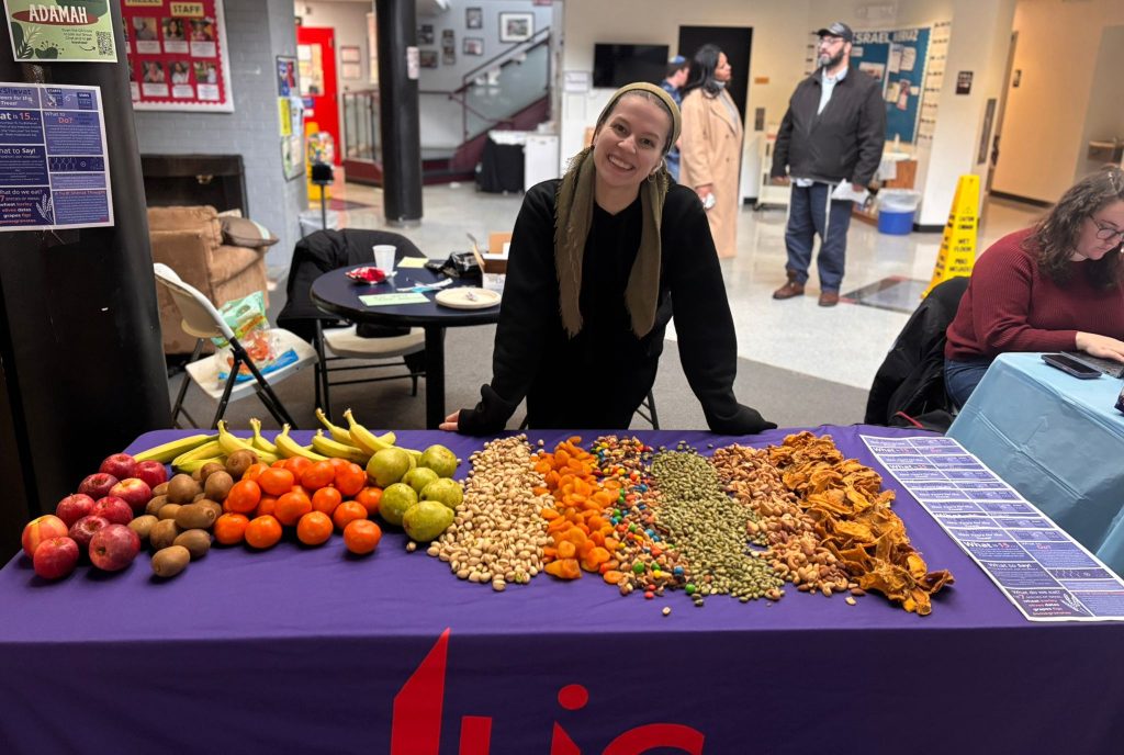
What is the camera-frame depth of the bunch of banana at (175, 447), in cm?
194.3
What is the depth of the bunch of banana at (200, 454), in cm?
188.8
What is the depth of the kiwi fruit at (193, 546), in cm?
156.0
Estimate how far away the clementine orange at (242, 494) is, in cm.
164.1
